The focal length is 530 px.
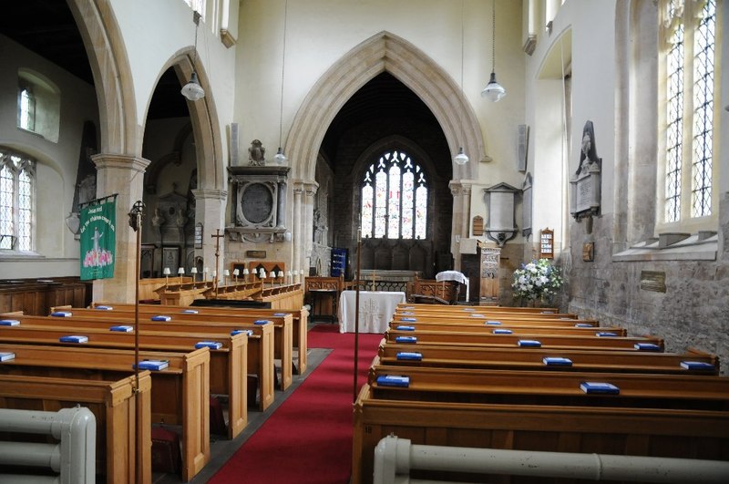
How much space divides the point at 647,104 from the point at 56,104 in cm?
1195

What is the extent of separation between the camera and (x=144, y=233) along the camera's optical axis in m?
15.6

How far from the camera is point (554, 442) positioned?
221 centimetres

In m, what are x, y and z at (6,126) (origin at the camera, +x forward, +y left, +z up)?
(10.67, 7.16, 2.32)

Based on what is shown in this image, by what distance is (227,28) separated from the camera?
39.6ft

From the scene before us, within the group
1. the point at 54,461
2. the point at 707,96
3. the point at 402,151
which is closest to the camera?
the point at 54,461

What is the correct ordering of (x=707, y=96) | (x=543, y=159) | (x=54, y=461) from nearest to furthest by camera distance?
(x=54, y=461) → (x=707, y=96) → (x=543, y=159)

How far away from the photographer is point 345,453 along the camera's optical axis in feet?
12.0

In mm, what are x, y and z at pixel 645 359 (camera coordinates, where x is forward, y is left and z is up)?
(3557, -1876, -784)

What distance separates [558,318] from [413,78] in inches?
323

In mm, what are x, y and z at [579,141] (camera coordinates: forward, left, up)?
(8250, -3322, 1551)

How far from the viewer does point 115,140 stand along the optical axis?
8672 millimetres

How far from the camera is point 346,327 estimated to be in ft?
31.3

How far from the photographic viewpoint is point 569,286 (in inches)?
334

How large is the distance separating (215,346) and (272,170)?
916cm

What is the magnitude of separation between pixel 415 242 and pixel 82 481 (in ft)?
60.2

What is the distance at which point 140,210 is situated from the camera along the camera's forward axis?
9.68 feet

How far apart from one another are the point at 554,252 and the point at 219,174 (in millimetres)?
7574

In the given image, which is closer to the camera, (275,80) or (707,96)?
(707,96)

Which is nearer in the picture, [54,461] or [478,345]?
[54,461]

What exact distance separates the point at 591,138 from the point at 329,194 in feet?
43.9

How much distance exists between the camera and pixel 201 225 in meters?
12.6

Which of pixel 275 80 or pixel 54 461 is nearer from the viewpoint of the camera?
pixel 54 461
